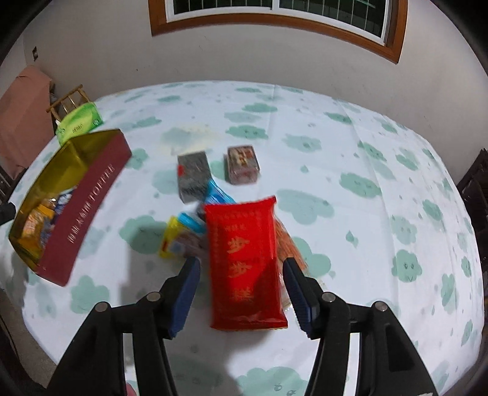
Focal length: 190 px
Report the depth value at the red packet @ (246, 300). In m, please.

0.127 metres

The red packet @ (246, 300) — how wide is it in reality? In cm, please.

5.1 centimetres

